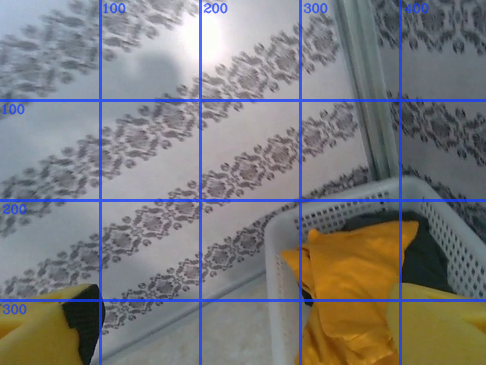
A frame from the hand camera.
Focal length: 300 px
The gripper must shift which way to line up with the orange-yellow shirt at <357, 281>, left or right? Right
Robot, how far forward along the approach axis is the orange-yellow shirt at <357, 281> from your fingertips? 224 mm
